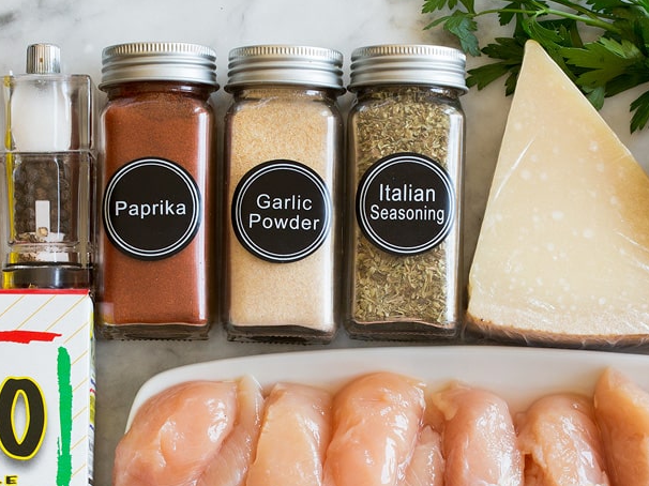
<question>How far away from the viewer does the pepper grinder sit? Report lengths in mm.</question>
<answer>~455 mm</answer>
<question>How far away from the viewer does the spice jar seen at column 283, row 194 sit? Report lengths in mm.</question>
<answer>~449 mm</answer>
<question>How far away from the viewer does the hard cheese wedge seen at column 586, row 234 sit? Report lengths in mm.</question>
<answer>~465 mm</answer>
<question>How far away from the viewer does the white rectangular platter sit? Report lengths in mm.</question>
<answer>~472 mm</answer>
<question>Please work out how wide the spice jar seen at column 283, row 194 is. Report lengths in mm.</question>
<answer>~39 mm</answer>
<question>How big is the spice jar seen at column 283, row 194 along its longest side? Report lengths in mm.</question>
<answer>~104 mm</answer>
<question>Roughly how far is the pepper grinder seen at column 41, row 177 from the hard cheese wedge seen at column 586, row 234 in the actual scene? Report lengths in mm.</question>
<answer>~199 mm</answer>
